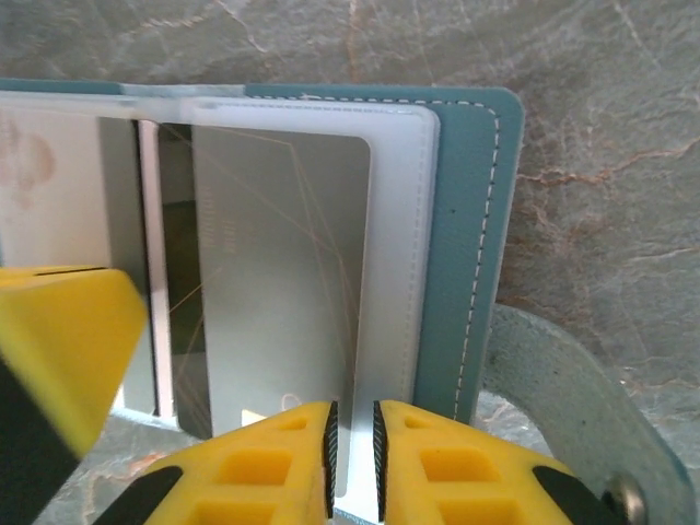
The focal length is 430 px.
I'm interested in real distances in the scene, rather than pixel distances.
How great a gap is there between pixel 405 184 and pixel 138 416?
10.6 cm

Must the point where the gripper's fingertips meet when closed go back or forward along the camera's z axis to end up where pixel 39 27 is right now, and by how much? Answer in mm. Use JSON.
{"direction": "forward", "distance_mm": 24}

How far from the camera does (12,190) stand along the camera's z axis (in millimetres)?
117

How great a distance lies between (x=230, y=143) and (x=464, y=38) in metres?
0.053

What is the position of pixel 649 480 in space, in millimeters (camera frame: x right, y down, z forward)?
(46, 34, 66)

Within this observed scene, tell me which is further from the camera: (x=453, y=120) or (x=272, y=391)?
(x=272, y=391)

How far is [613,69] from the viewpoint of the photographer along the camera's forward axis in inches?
3.16

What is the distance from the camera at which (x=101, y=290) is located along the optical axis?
0.308ft

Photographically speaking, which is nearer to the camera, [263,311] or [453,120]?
[453,120]

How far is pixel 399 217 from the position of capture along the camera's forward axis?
0.080 metres

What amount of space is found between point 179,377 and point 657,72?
0.128m

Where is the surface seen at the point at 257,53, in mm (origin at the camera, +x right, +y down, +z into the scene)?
(-23, -49, 100)

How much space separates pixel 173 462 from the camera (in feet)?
0.211

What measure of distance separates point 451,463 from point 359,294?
3.5cm

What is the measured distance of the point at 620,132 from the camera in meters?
0.083

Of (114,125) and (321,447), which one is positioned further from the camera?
(114,125)

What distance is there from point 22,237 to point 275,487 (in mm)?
111

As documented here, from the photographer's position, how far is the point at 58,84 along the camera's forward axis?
111mm

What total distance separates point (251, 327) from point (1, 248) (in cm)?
8.5

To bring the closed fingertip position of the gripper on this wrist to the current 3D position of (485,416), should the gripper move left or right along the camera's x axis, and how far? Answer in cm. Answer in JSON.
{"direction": "right", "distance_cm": 3.3}

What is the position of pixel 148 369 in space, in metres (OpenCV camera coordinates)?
(-0.057, 0.030, 0.118)

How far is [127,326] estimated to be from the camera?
0.100 metres

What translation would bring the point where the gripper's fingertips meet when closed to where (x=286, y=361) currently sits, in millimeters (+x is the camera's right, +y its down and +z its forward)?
(-16, -11, 5)

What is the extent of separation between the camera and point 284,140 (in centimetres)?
8.4

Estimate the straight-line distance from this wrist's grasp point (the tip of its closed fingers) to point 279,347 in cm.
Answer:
2.4
